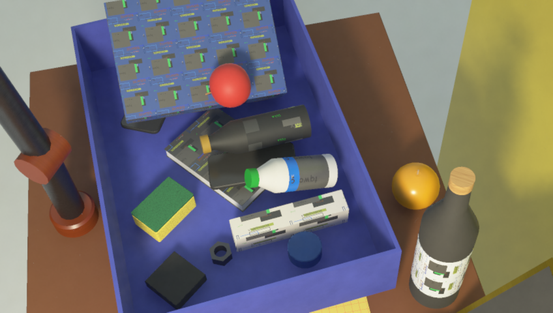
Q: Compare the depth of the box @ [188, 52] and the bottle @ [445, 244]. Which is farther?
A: the box
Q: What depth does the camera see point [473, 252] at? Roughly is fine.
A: 1.8 m
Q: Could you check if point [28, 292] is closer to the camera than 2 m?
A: yes
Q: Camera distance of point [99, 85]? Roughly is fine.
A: 1.4 m
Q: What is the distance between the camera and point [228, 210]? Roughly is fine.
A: 1.2 m
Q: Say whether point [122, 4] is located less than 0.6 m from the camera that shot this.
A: no
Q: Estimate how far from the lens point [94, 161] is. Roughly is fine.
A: 1.2 m
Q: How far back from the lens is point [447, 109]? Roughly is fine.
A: 2.5 m
